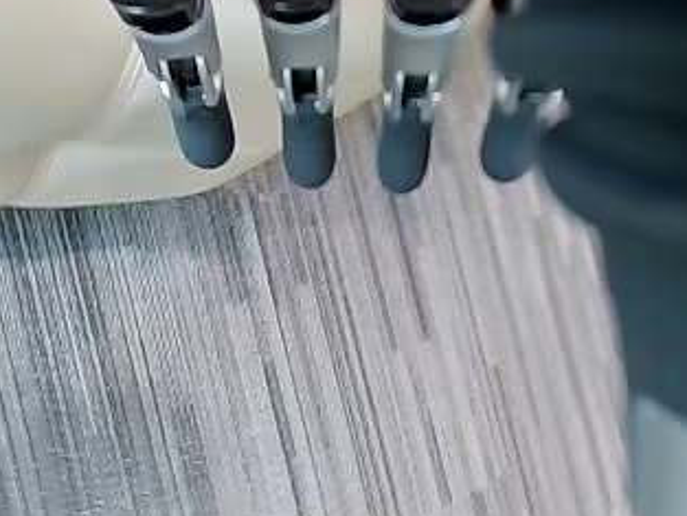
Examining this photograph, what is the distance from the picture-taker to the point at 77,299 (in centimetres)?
65.8

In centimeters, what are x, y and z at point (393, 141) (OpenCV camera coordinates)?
(1.2, -2.6, 15.8)

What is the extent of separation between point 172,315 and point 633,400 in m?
0.678

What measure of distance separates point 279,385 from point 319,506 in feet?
0.481

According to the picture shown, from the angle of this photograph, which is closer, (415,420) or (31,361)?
(31,361)

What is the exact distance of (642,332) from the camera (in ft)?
0.196

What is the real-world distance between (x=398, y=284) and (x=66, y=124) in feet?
1.825

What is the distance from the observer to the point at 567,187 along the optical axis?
61mm

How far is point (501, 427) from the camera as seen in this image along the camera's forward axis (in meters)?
1.003

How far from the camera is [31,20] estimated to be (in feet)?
1.055

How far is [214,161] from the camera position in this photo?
7.18 inches

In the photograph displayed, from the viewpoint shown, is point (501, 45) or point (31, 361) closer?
point (501, 45)

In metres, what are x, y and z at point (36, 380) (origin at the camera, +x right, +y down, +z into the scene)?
(-0.264, 0.108, 0.622)

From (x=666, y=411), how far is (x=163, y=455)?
676 millimetres

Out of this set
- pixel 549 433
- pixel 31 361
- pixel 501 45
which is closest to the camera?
pixel 501 45

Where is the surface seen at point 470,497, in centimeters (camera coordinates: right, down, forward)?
(17.8, 33.7, 93.6)

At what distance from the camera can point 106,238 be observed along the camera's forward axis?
0.685 m

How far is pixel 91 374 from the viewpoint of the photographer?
2.140ft

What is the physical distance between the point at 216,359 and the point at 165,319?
6.7cm

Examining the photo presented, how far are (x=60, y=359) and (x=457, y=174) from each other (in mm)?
618

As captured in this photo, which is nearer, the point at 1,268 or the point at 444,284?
the point at 1,268

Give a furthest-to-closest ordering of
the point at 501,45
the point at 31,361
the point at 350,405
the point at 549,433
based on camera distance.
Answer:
the point at 549,433
the point at 350,405
the point at 31,361
the point at 501,45

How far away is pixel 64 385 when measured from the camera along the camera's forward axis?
0.636 m
